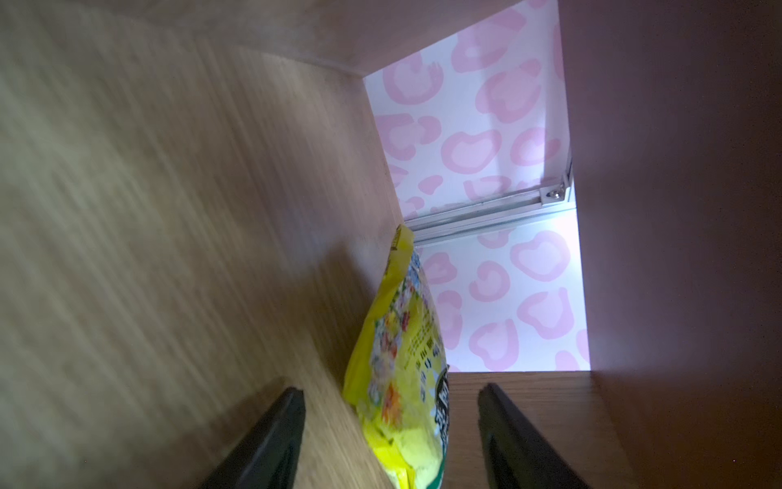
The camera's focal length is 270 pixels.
**Along the direction of approach, how far does the fertilizer bag at pixel (401, 372) lie ahead of the tips (cm)? Answer in JSON.**
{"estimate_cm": 3}

**Determine whether the gripper is lined up with the fertilizer bag at pixel (401, 372) to a tolerance of 1 cm. Answer in JSON.**
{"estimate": false}

